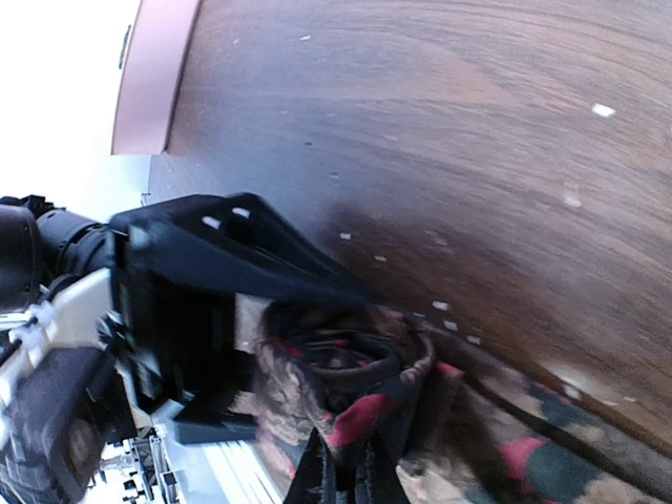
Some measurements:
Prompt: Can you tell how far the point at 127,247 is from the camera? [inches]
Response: 4.7 inches

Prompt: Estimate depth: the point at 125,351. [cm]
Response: 13.6 centimeters

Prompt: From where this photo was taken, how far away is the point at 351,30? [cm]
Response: 14.6 centimeters

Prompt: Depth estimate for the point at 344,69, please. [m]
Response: 0.150 meters

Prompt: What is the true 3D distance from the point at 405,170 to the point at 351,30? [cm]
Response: 7.9 centimeters

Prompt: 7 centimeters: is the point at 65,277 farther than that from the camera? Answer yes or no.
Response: Yes

